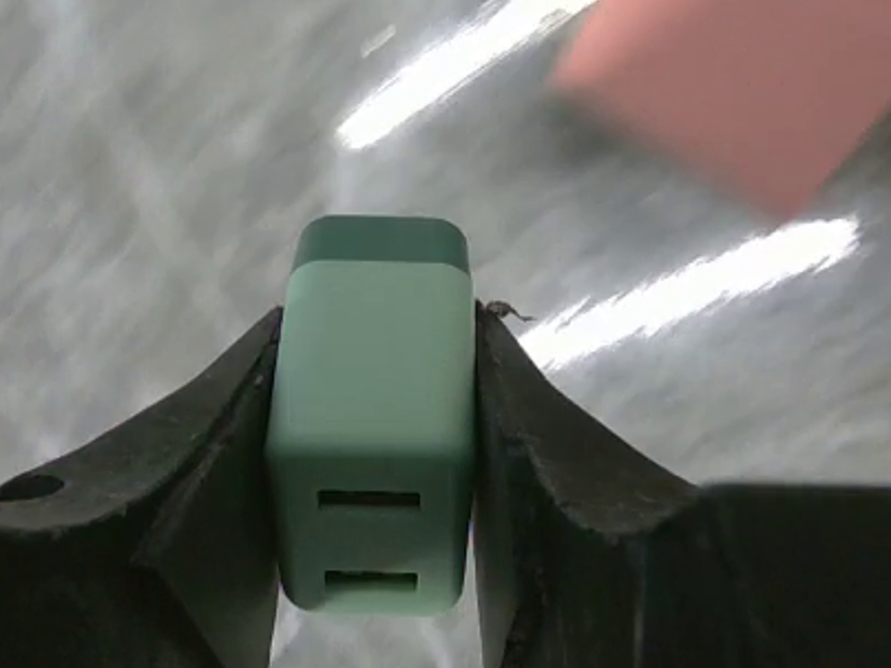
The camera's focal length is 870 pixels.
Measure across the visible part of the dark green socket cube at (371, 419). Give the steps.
True size ≈ 5.7 cm
Edges: (371, 217), (371, 611)
Apparent size = 611 − 217 = 394 px
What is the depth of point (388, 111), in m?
0.186
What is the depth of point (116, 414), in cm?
29.3
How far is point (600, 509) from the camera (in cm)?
6.9
